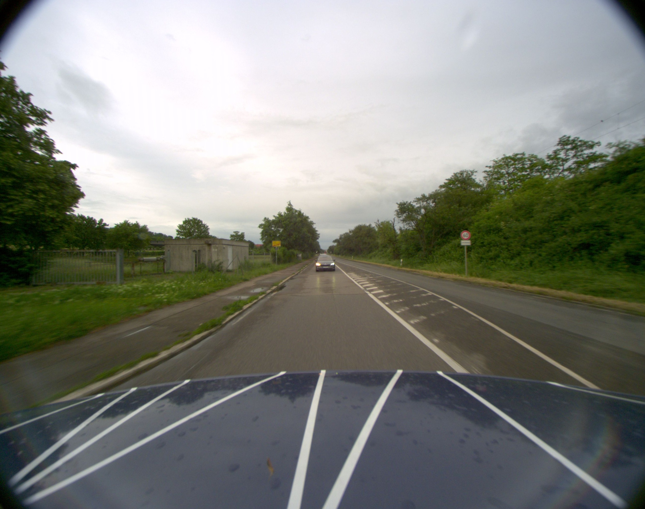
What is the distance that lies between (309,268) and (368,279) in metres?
12.9

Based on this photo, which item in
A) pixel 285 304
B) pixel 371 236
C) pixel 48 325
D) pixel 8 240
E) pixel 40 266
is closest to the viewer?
pixel 48 325

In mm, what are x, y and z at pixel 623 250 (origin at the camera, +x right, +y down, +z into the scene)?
(11756, -242, 8873)

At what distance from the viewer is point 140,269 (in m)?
17.4

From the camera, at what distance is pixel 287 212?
38711 millimetres

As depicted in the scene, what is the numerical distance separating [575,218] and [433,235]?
14.0m

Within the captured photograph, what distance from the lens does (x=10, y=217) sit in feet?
34.8

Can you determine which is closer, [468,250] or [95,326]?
[95,326]

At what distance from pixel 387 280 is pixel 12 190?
2024cm

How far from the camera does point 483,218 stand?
58.3 feet

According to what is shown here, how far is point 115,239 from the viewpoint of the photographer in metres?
59.2

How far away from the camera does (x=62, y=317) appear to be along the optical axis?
481 centimetres

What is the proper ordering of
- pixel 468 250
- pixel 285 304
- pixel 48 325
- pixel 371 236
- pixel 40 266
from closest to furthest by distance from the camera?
pixel 48 325 < pixel 285 304 < pixel 40 266 < pixel 468 250 < pixel 371 236

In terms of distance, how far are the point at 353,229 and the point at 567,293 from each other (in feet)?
193

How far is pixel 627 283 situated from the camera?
7.64m

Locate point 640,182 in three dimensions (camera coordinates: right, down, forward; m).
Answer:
(14.65, -3.46, 10.48)

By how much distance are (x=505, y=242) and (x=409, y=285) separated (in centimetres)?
1053

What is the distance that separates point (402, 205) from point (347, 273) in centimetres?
1342

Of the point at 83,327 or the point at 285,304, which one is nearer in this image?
the point at 83,327

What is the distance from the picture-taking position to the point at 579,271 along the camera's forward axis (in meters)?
9.01

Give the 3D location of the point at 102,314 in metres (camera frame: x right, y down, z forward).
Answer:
(-5.18, 1.33, 5.30)

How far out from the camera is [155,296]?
874 centimetres

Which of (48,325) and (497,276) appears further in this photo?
(497,276)
